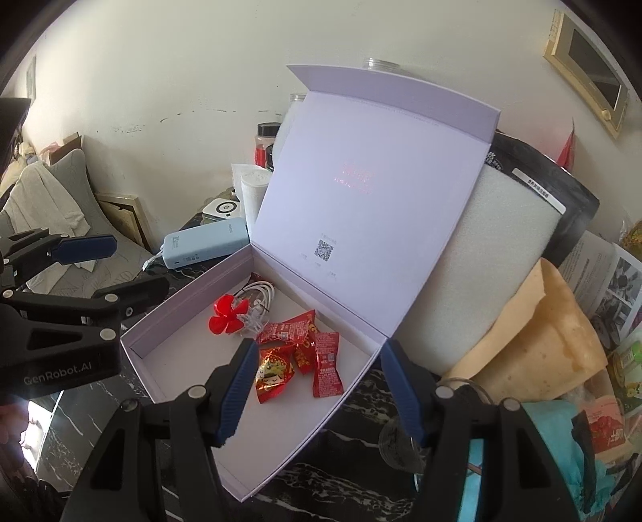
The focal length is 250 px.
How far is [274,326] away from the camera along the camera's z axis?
0.287 m

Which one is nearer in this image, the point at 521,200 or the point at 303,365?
the point at 521,200

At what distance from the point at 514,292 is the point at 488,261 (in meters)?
0.046

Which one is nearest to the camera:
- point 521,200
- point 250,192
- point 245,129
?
point 521,200

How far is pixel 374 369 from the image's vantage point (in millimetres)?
288

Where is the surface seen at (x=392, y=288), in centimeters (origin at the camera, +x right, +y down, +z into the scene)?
(7.3, 1.0, 24.1)

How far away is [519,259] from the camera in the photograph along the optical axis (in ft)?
0.580

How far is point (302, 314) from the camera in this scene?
0.309 meters

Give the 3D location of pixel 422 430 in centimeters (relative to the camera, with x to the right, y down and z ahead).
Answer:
(3.3, 4.8, 6.3)

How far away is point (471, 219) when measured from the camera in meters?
0.193

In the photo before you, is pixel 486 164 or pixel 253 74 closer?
pixel 486 164

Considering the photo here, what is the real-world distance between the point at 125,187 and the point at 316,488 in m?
1.021

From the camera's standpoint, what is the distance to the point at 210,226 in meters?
0.397

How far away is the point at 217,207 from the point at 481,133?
457mm

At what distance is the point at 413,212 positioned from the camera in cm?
21.6

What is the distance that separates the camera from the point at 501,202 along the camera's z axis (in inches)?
6.80

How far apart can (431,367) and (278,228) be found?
0.266 metres

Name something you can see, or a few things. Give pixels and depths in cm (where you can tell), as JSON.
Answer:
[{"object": "open lilac box", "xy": [181, 297], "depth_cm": 27.3}, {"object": "red mini fan", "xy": [225, 317], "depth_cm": 25.4}, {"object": "pale blue power bank", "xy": [205, 245], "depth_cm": 36.7}, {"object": "coiled white cable", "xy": [265, 292]}]
